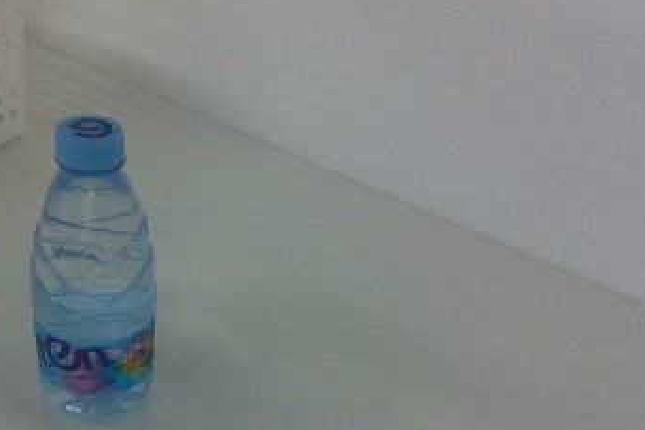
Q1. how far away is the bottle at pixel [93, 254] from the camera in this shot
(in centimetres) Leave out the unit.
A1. 40

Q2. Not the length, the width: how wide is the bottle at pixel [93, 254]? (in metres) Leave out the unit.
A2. 0.06

